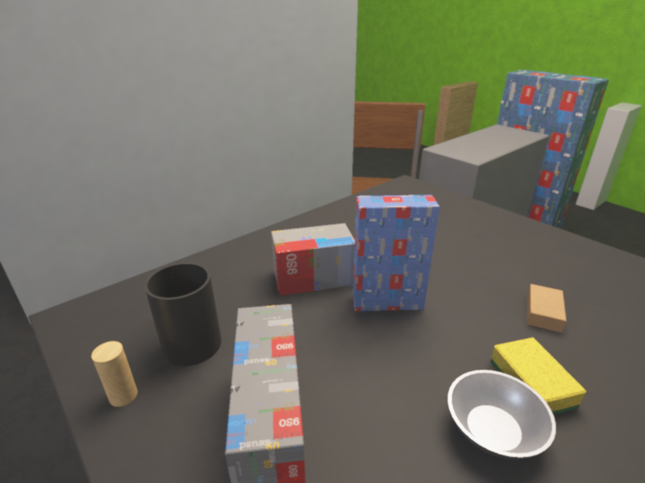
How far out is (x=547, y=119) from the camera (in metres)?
1.845

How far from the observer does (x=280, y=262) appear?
1.976 ft

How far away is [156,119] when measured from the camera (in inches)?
31.79

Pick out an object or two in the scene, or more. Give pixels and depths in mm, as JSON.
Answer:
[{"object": "bowl", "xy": [501, 414], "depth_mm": 444}, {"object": "mug", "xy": [184, 315], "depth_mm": 473}, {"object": "box", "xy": [264, 400], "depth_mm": 350}]

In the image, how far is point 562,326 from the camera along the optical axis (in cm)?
55.3

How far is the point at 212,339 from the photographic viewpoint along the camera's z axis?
0.516 metres

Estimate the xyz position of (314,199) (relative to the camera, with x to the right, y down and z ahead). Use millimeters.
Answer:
(-24, -121, 1176)

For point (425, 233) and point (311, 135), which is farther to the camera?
point (311, 135)

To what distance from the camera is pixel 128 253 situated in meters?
0.876

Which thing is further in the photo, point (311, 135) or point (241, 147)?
point (311, 135)

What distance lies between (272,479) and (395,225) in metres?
0.320

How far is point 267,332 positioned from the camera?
0.421 meters

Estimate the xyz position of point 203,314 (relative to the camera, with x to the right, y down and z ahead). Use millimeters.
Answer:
(-141, 87, 489)

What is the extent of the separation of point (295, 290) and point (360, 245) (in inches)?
5.78

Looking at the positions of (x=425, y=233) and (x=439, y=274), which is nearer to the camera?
(x=425, y=233)

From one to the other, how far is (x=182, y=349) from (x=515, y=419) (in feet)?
1.259

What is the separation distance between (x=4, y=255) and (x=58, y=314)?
23.4 cm

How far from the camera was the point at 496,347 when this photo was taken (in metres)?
0.498
